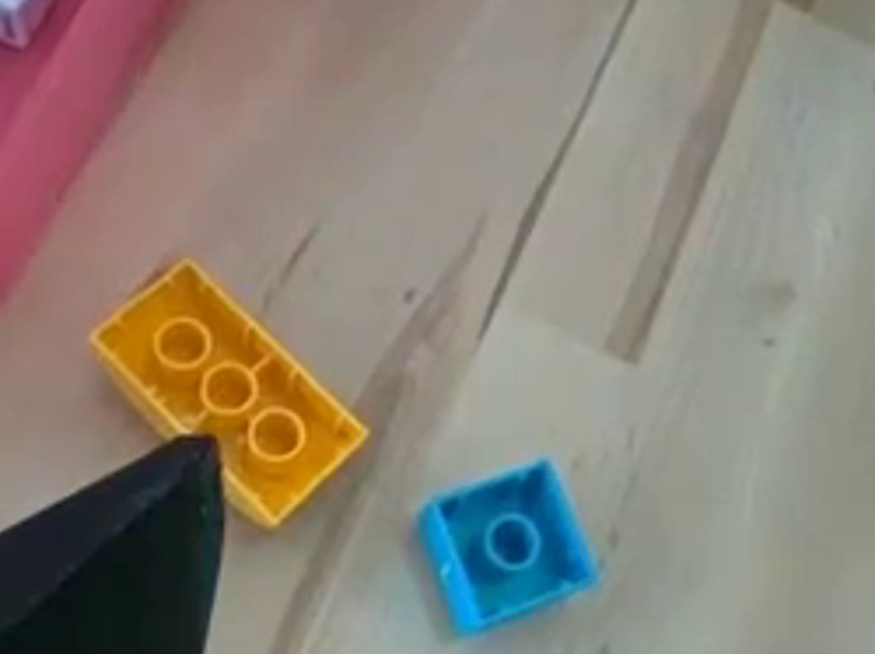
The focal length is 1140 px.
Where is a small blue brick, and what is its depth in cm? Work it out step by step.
Pixel: (502, 536)
Edge pixels: (483, 483), (531, 611)
Span in pixels = √((531 − 483)² + (611 − 483)²) = 137 px
True span ≈ 3.2 cm
Depth = focal length × true span ÷ span in pixels = 1140 × 3.2 ÷ 137 = 26.6 cm
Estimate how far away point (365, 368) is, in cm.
30.5
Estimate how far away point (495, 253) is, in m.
0.328
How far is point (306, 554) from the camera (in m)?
0.280
